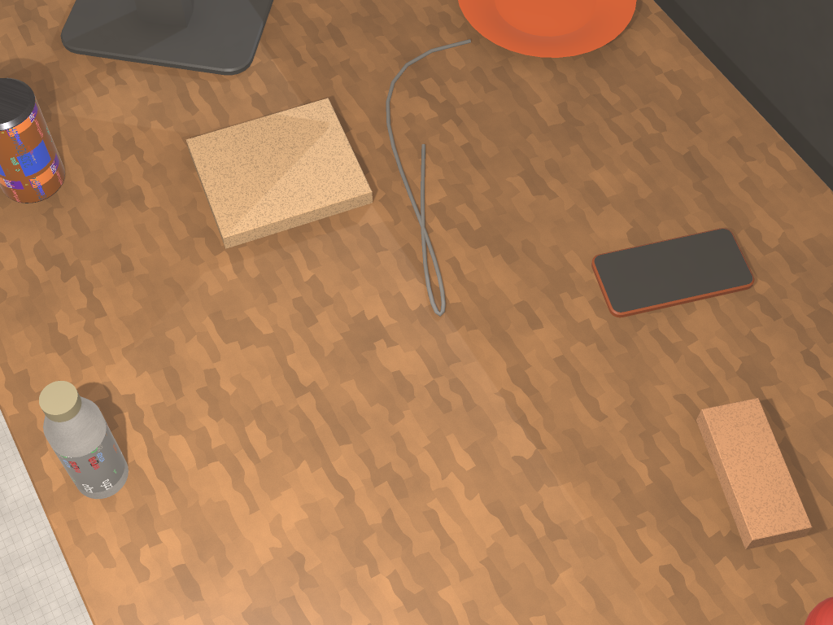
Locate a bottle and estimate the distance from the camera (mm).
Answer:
[82,441], 938 mm

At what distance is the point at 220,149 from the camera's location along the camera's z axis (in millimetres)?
1207

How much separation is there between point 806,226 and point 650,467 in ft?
1.06

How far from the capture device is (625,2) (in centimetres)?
132.8

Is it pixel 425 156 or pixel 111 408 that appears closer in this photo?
pixel 111 408

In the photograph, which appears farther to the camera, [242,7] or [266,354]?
[242,7]

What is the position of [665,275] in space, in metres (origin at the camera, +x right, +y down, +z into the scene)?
(0.244, -0.036, 1.145)

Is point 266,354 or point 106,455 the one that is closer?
point 106,455

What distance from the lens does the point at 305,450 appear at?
1055 mm

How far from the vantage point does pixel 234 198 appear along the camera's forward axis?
117.5cm

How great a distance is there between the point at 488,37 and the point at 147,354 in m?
0.52

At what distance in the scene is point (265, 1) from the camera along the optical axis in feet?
4.37

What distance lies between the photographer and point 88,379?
3.577 feet

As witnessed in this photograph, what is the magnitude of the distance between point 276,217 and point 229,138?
11.5 cm

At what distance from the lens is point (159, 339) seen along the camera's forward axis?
1113 mm

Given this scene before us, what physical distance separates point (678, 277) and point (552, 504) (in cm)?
27.0

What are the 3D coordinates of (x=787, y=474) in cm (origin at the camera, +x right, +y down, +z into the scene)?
(32.5, 14.2, 101.9)

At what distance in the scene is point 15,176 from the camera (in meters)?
1.15
